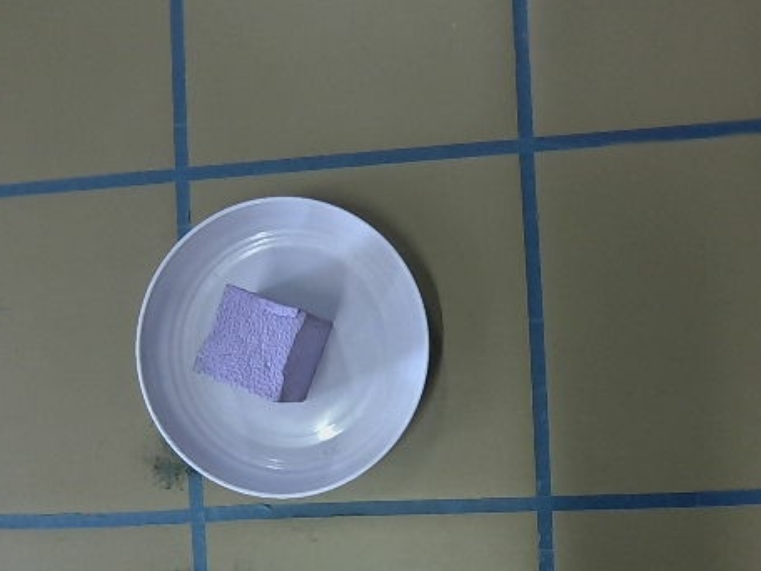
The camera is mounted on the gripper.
Planning a pinch grasp on the plate at (301, 251): how wide is it in mm? Roughly is fine. -> 197 mm.
To grasp the purple block at (264, 346), what opening width is needed in mm? Roughly is fine. -> 72 mm.
I'd like the distance from the camera to the purple block at (264, 346). (in mm) Roughly is fine. -> 474 mm.
Need depth of the plate at (301, 251) from the camera. (in mm) Roughly is fine. -> 526 mm.
